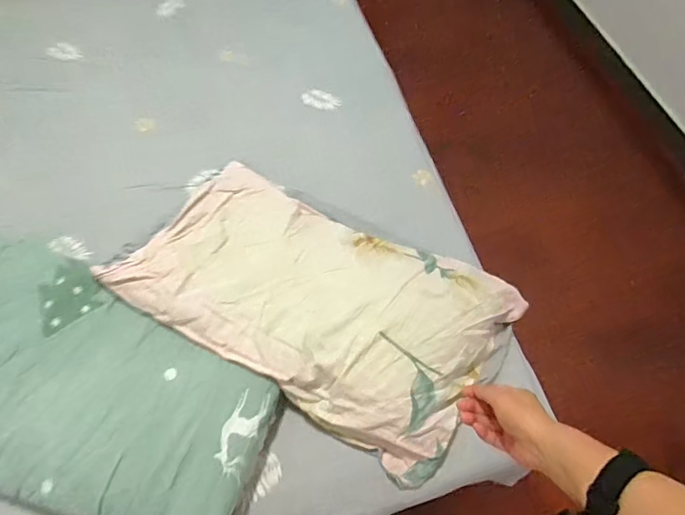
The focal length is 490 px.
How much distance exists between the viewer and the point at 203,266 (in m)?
0.792

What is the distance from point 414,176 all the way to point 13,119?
92.5 centimetres

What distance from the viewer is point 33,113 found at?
1.148 meters

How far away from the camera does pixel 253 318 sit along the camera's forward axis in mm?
750

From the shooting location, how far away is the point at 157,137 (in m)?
1.179

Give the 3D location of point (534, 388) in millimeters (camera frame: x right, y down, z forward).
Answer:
(320, 218, 820)

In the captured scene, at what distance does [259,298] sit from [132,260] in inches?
8.84

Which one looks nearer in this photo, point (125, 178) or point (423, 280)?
point (423, 280)

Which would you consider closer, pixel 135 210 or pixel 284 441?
pixel 284 441

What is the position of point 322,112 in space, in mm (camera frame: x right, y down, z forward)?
(-47, -344, 1165)

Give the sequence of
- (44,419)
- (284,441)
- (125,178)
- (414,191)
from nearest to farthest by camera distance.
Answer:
1. (44,419)
2. (284,441)
3. (414,191)
4. (125,178)

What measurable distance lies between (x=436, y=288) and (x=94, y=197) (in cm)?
80.6

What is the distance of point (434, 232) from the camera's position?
98.9 cm

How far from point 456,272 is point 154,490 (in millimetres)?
557

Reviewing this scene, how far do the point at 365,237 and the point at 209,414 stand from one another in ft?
1.310

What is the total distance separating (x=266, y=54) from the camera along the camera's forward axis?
4.104 feet

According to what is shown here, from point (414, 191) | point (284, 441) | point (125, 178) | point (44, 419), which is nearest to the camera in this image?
point (44, 419)

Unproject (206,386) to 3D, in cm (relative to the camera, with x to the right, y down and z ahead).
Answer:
(-19.9, 19.0, 72.2)

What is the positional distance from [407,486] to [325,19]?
1118 mm

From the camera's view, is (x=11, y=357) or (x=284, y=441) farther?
(x=284, y=441)

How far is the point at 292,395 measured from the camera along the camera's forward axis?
0.742 metres

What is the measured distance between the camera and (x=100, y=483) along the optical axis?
2.164ft

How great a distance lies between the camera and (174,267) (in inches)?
31.16
